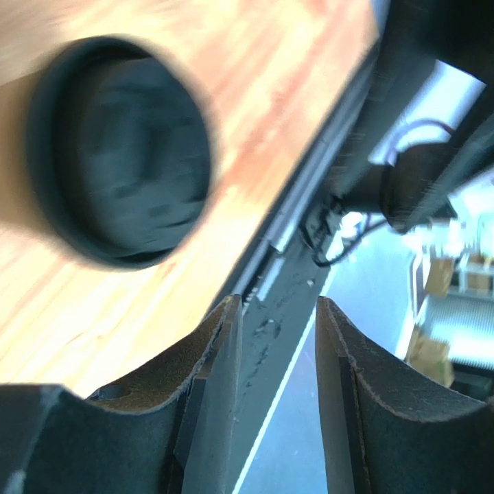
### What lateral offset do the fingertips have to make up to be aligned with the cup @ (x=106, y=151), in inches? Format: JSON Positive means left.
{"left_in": 2.3}

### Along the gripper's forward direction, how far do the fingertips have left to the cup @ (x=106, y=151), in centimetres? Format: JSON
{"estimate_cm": 3.9}

